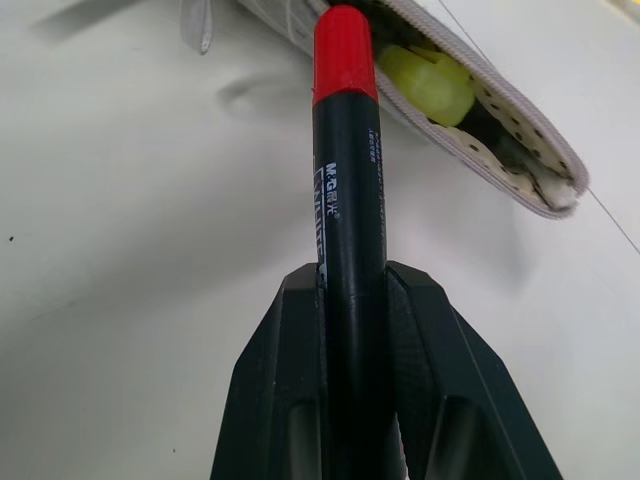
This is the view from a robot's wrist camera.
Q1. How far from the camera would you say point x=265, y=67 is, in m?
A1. Around 0.195 m.

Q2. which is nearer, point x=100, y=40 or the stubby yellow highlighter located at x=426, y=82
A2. The stubby yellow highlighter located at x=426, y=82 is nearer.

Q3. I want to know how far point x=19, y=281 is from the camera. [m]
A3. 0.134 m, roughly.

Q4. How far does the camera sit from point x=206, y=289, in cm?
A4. 15.2 cm from the camera.

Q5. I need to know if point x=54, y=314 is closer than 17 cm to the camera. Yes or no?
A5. Yes

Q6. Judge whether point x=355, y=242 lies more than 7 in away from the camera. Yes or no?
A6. No

